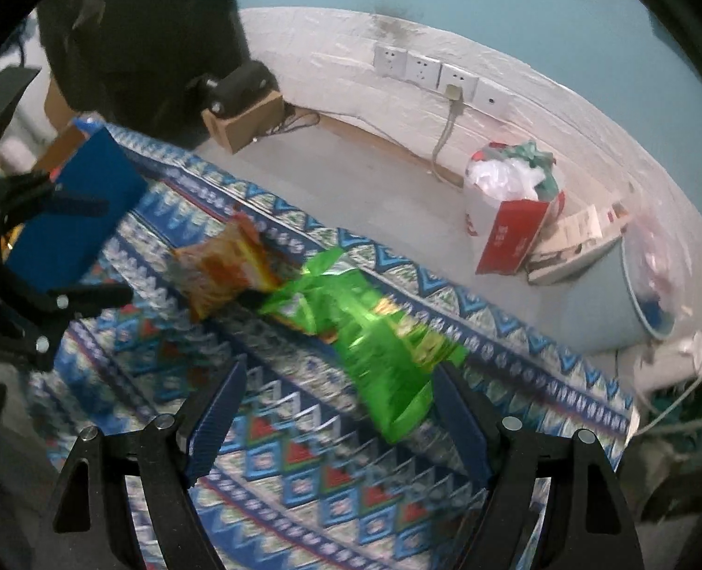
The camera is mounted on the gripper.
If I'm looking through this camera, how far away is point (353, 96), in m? 0.700 meters
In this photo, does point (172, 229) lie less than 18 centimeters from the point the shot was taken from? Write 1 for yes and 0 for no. 0
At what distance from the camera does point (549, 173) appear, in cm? 44.3 centimeters
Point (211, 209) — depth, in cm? 25.6 centimeters
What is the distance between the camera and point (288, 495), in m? 0.182 meters
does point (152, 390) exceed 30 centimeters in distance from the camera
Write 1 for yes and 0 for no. 0
